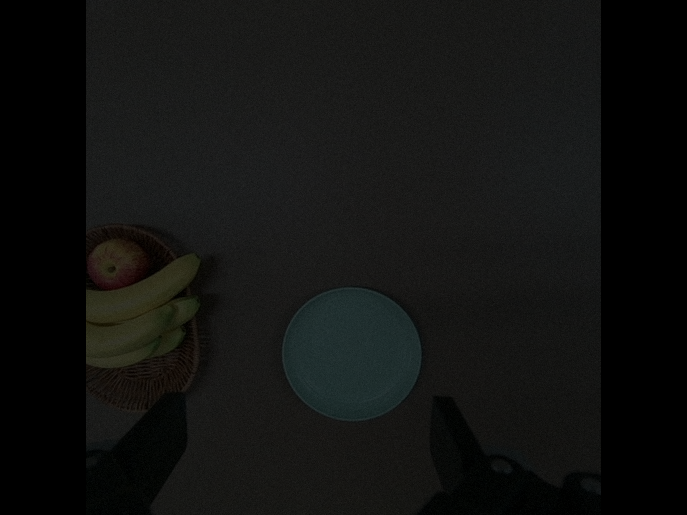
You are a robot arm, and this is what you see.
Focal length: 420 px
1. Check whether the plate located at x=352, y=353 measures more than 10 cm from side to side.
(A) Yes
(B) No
A
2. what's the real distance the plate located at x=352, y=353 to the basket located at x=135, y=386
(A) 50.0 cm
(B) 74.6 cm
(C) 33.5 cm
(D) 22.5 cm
C
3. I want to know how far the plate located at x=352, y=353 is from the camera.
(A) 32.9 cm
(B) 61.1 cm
B
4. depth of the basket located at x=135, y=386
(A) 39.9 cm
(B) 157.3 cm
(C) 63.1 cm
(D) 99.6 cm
C
